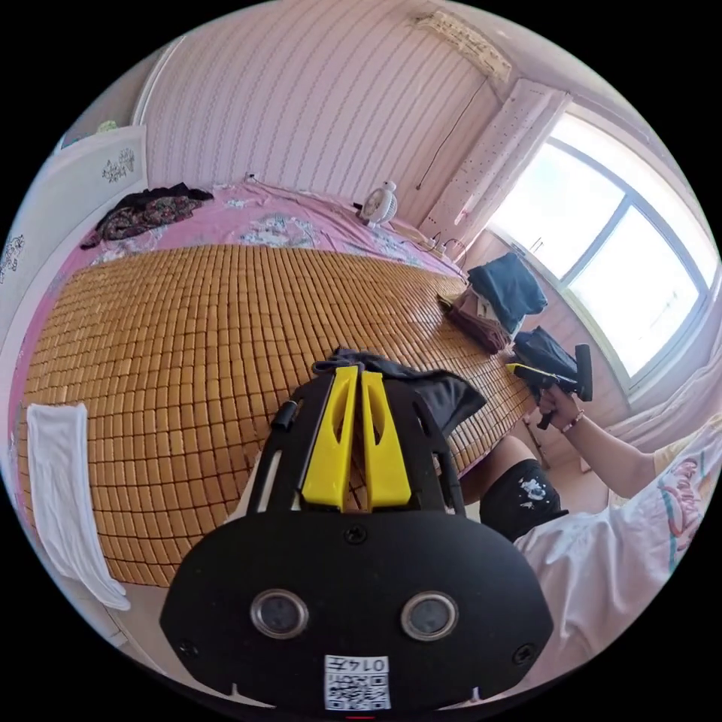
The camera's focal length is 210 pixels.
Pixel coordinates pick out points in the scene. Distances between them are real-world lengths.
- direct distance point (423, 474)–point (426, 192): 2.265 metres
- direct distance point (309, 447)–point (451, 493): 0.053 metres
- direct distance point (525, 308)–point (181, 432): 0.941 metres
